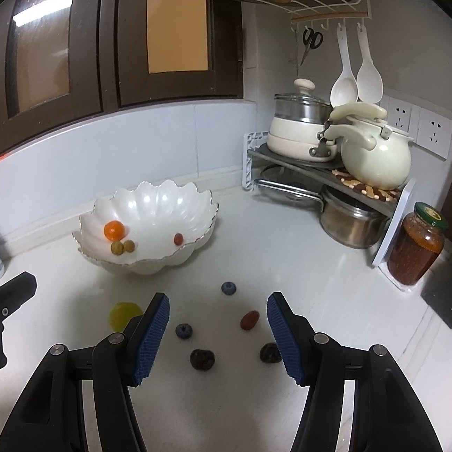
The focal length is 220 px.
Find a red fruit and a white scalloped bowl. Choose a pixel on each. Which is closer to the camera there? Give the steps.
Red fruit: at (249, 319), depth ~ 26.9 cm
White scalloped bowl: at (160, 195), depth ~ 49.2 cm
Depths: 26.9 < 49.2
Answer: red fruit
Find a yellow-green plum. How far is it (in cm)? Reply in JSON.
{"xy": [121, 313], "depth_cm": 24.1}
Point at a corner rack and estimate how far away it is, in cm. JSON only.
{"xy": [330, 170], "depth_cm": 39.6}
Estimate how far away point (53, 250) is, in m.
0.404
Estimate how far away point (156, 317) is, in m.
0.094
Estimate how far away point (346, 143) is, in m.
0.333
